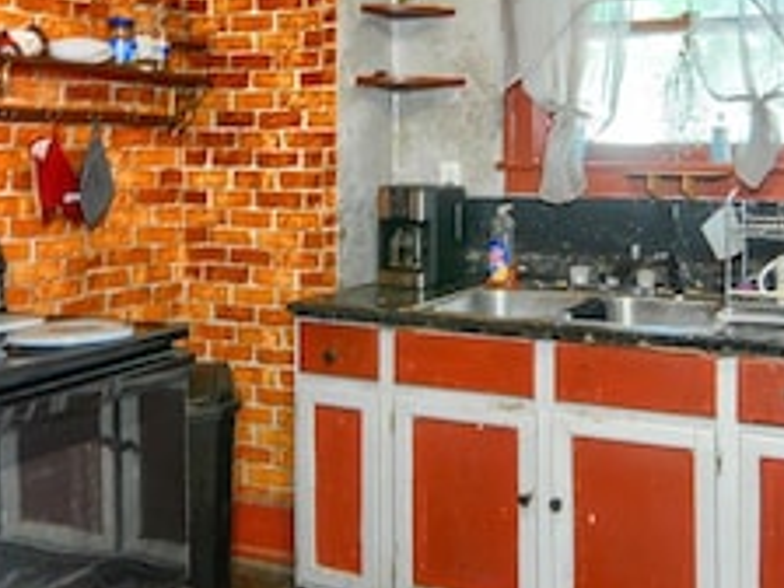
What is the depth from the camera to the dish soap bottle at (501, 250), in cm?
361.6
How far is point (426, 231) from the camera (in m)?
3.59
